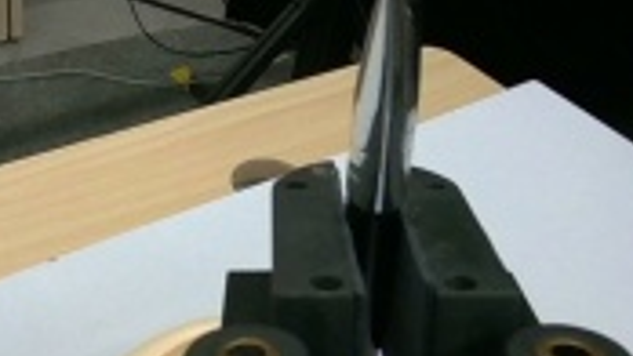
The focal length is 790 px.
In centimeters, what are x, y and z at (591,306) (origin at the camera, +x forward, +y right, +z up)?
(42.6, 14.6, -6.9)

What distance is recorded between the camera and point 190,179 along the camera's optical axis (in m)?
0.471

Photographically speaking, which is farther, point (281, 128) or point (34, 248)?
point (281, 128)

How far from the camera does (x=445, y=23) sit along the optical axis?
1.362 m

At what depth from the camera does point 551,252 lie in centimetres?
45.5

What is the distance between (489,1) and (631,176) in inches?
31.63

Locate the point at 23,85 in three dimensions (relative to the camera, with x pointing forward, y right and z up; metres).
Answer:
(1.592, -0.598, 0.189)

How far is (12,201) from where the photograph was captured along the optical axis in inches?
16.74

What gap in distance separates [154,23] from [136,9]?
0.269ft

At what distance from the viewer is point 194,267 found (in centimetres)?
38.7

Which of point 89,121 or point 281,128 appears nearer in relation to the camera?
point 281,128

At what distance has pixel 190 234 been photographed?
1.329 feet

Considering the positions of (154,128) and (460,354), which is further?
(154,128)

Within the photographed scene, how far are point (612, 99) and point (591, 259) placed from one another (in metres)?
0.753

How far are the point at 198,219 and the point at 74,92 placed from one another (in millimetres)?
1292

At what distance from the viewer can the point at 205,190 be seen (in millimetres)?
465

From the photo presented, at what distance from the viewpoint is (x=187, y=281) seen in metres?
0.379

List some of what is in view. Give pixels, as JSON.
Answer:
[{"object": "brush", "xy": [387, 74]}]
